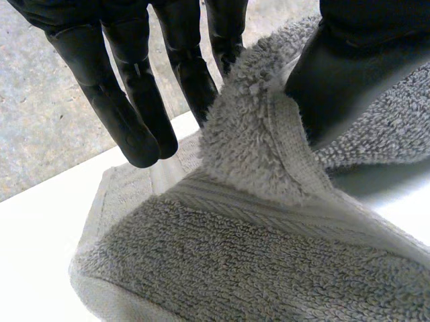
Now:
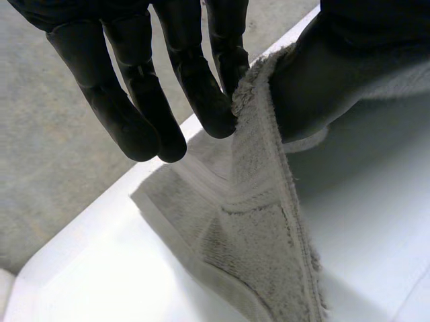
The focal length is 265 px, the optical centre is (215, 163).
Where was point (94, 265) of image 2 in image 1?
out of view
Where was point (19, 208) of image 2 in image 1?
out of view
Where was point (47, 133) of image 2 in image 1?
out of view
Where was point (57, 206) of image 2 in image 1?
out of view
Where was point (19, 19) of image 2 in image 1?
out of view
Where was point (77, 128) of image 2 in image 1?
[13, 113]
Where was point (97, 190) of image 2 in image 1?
[19, 186]
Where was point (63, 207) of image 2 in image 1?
out of view
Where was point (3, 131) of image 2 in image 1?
out of view
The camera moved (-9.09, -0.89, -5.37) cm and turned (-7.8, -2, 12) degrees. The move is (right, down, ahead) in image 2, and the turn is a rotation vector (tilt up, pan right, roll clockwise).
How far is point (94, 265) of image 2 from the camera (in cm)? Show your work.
Match in image 1: out of view, so can't triangulate
Depth ≈ 39.5 cm
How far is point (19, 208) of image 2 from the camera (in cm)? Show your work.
Match in image 1: out of view, so can't triangulate
Depth ≈ 51.8 cm
